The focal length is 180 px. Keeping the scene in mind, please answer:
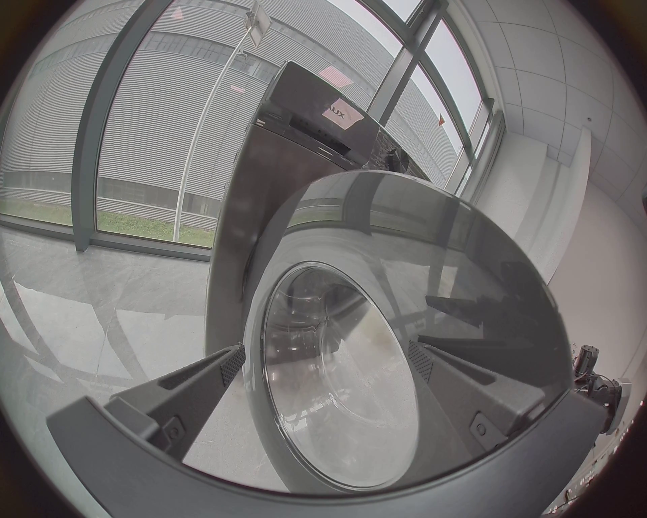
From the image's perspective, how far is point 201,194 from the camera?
80.1 cm

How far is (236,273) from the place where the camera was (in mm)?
329

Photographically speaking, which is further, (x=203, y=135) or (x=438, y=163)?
(x=438, y=163)

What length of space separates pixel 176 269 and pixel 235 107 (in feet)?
2.952

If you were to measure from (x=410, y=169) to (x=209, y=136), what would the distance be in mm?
921

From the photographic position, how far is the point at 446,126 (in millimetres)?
1276

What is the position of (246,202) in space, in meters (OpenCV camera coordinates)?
(-0.128, -0.091, 0.269)

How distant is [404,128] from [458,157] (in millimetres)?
1149

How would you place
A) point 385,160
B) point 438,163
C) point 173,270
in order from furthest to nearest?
point 438,163
point 173,270
point 385,160

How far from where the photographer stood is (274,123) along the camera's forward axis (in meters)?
0.216

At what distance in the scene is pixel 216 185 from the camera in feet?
2.674

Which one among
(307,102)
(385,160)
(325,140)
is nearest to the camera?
(307,102)

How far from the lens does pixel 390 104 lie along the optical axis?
83.9 cm

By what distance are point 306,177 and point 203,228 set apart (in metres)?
0.921

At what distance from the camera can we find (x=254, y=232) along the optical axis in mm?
304

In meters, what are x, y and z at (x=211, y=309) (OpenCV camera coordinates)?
(-0.254, 0.117, 0.345)

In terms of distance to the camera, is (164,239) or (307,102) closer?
(307,102)

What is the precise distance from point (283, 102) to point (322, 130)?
2.99 inches

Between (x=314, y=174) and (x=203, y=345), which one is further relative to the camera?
(x=203, y=345)

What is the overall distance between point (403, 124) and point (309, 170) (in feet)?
4.421

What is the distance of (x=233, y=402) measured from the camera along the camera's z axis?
423mm

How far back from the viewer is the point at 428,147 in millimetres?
1333

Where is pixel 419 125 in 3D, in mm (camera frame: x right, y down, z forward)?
(811, -1120, 1149)
